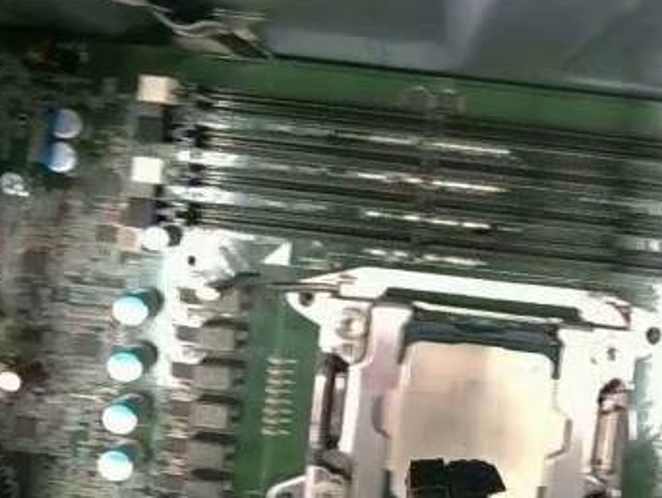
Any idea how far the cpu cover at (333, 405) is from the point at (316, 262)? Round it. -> 0.04 m
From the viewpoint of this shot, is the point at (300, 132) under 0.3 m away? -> Yep
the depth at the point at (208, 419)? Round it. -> 0.21 m
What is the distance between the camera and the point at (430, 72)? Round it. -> 0.20 m
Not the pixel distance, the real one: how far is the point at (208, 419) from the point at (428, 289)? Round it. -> 0.07 m
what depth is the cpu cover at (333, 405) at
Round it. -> 0.21 m
